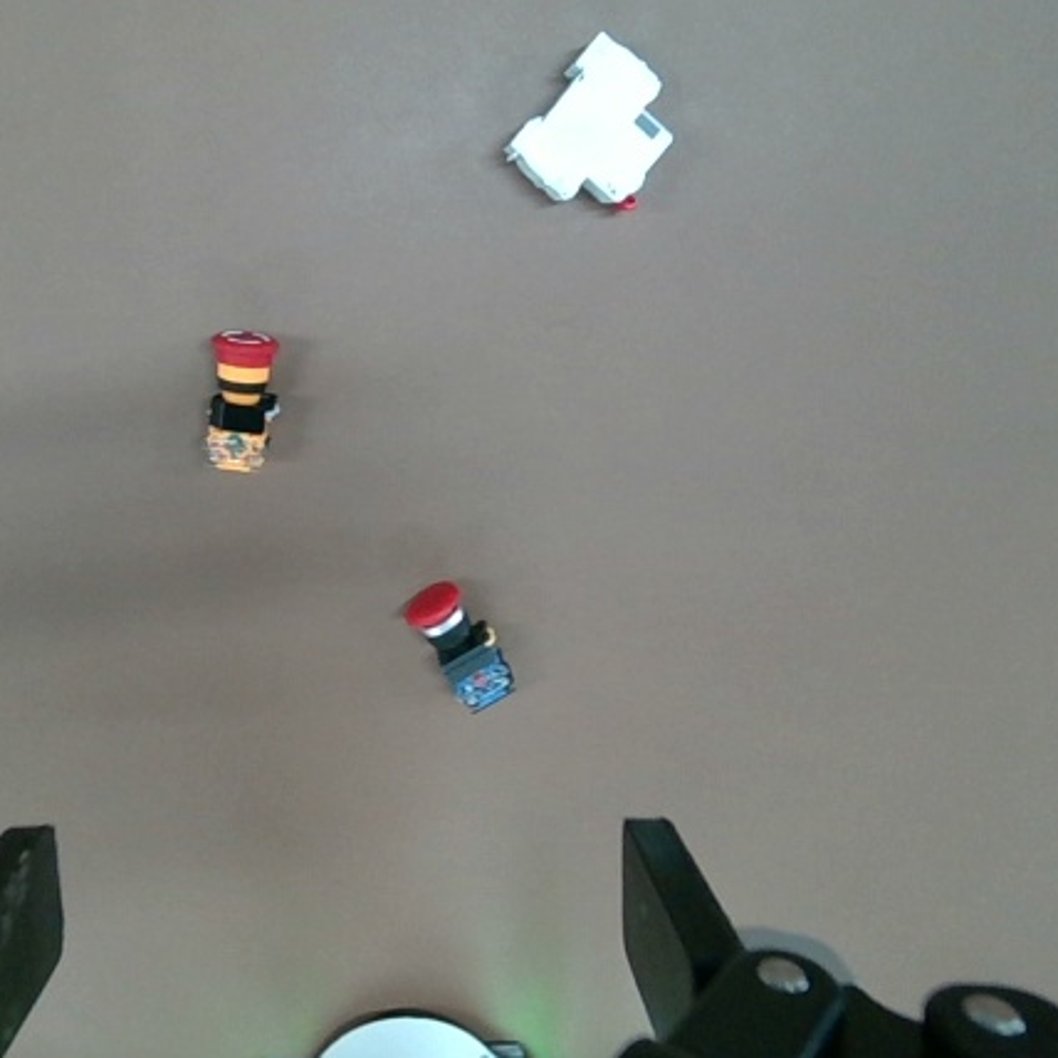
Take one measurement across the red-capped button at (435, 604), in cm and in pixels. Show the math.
Physical size ≈ 3.6 cm
Edge pixels: (411, 624), (457, 586)
Apparent size = sqrt((457 - 411)^2 + (624 - 586)^2) = 60 px
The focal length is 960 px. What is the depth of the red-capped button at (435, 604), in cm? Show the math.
Distance = focal length * physical size / apparent size = 960 * 3.6 / 60 = 57.6 cm
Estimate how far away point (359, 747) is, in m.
0.632
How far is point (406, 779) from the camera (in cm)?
63.9
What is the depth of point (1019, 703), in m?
0.633
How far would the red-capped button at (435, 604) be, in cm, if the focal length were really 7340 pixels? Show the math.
Distance = focal length * physical size / apparent size = 7340 * 3.6 / 60 = 440.4 cm
